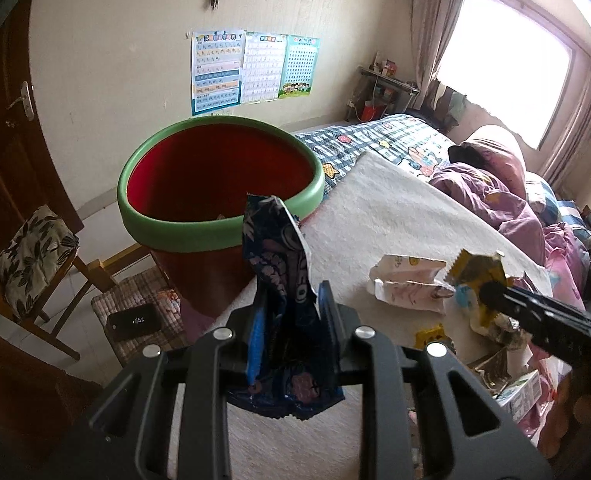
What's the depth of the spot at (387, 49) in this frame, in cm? 200.7 cm
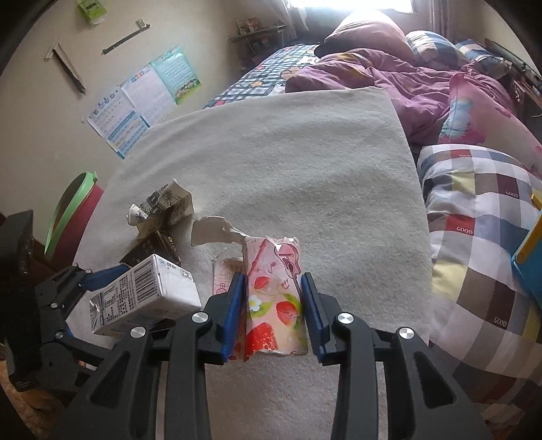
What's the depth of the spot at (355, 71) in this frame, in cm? 64.7 cm
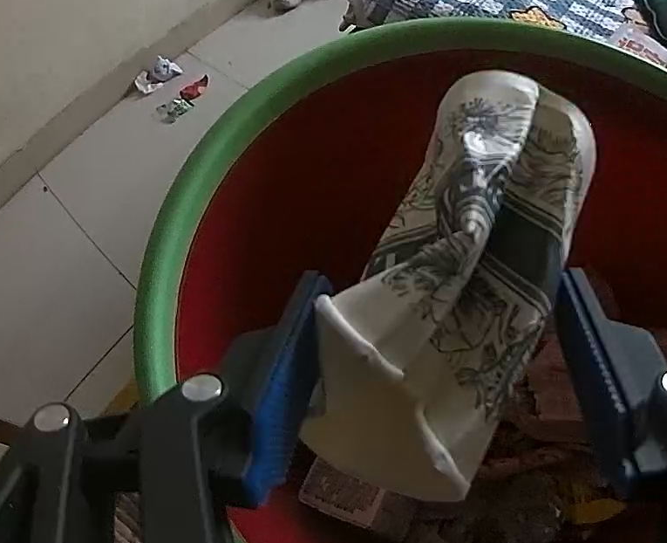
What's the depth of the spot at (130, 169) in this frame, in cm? 126.3 cm
